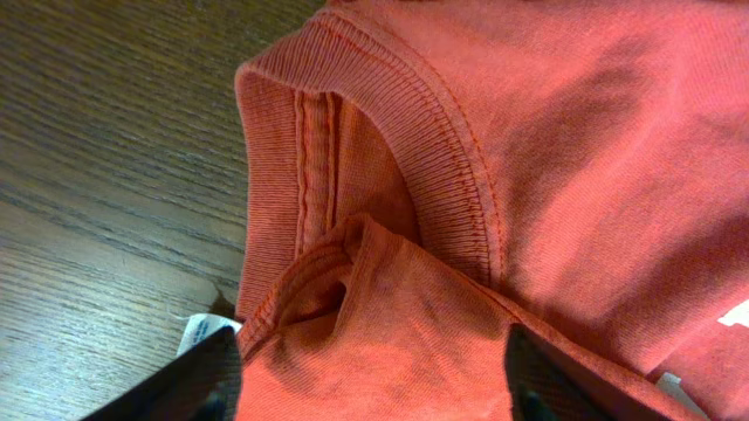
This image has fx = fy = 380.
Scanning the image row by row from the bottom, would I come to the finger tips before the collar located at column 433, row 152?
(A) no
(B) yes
B
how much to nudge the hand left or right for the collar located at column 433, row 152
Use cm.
Right: 1.7 cm
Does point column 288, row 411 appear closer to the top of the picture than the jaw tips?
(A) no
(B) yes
A
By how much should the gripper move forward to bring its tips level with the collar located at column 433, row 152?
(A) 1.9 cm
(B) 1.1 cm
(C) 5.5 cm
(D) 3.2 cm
D
